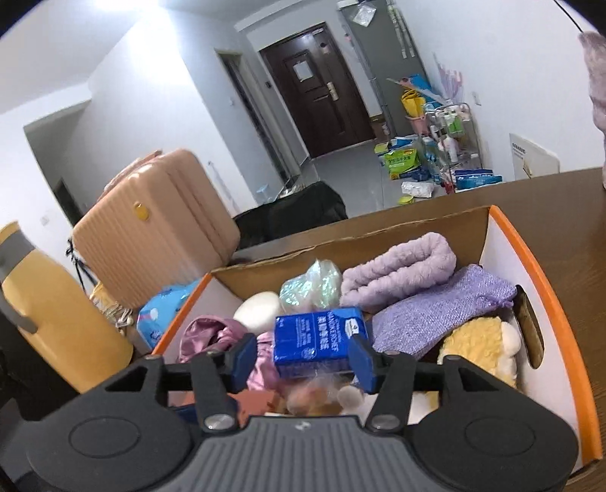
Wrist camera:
Give the depth of the blue tissue pack at (x=320, y=342) relative to the camera.
approx. 0.212 m
Guess how far the spot at pixel (x=447, y=379) is from the lens.
approx. 0.073 m
For this image, determine the depth of the spot at pixel (x=397, y=478).
approx. 0.040 m
What's the distance to the spot at pixel (x=470, y=72) from the camera position?
approx. 1.029 m
What depth would a depth sensor at the camera report for the spot at pixel (x=315, y=374)?
approx. 0.201 m
